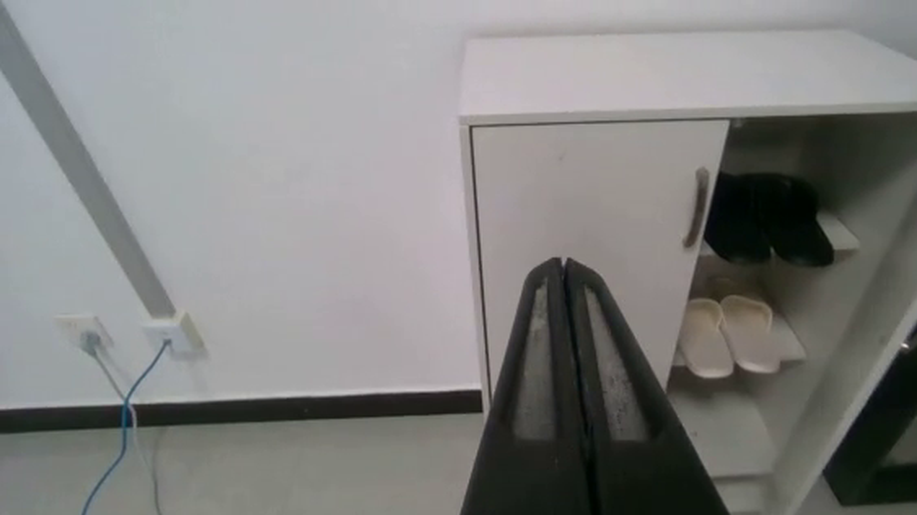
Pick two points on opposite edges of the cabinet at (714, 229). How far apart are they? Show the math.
Real size ≈ 59.4 cm
Edge pixels: (464, 69), (898, 347)
Apparent size = √((898 - 464)² + (347 - 69)²) = 515 px
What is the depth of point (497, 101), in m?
0.477
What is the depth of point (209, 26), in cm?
65.6
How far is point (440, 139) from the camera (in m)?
0.759
